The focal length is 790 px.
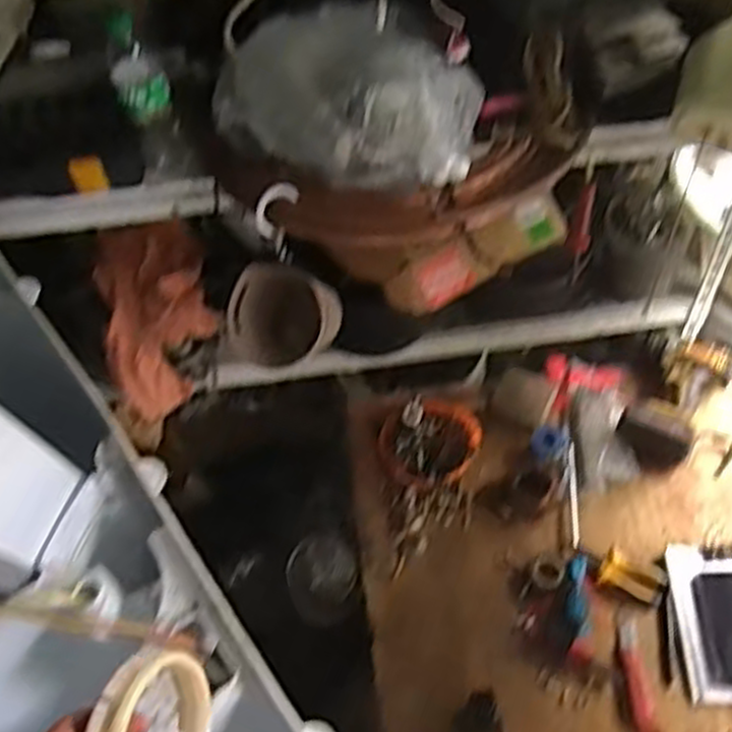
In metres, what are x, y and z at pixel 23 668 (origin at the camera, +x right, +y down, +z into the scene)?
(-0.301, 0.269, 0.731)

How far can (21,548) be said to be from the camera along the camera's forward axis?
66.8 cm

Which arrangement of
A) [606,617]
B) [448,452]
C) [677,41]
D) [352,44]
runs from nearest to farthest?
[352,44], [677,41], [606,617], [448,452]

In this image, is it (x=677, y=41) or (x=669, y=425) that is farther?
(x=669, y=425)

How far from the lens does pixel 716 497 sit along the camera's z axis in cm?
119.8

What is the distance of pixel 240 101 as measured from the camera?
90.3 centimetres

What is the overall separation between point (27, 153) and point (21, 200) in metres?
0.071

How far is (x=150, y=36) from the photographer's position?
108.7 centimetres

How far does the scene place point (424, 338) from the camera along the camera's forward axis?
4.317ft

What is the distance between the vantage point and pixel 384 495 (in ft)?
4.012

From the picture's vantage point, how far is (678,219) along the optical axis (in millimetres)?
1232

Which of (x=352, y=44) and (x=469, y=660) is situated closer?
(x=352, y=44)

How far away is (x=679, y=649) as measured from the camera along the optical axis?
41.79 inches

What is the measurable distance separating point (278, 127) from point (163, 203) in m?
0.236

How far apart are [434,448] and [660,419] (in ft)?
1.167

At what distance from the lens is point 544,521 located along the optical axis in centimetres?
119.0

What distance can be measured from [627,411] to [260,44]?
763 mm

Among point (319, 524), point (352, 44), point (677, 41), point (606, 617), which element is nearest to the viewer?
point (352, 44)

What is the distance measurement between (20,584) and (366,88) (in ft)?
1.808

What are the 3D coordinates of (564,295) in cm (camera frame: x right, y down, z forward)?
(33.2, -11.7, 129.9)

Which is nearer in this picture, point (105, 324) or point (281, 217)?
point (281, 217)

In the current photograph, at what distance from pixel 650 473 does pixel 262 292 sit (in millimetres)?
669

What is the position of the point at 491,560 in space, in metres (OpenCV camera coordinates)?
(0.189, 0.291, 1.174)
